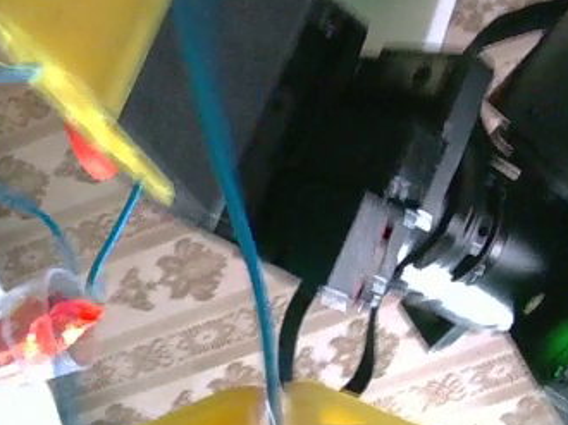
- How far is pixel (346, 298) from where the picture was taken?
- The camera is 5.9 in from pixel (346, 298).
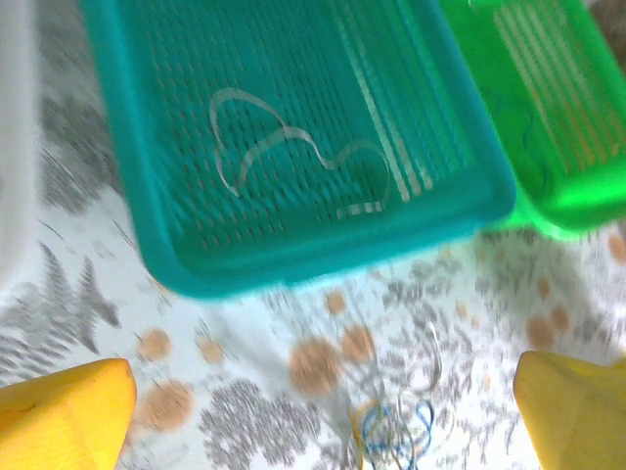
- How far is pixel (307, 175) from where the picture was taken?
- The camera is 13.1 in from pixel (307, 175).
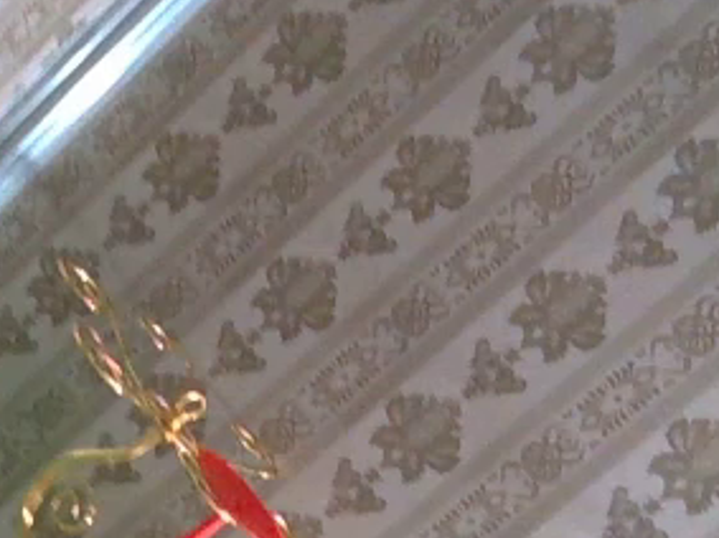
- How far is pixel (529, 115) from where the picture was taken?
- The camera is 30.2 in from pixel (529, 115).
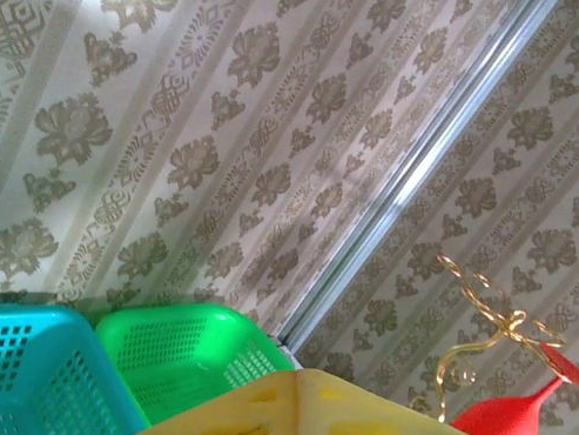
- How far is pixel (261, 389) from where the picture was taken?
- The camera is 3.2 in from pixel (261, 389).
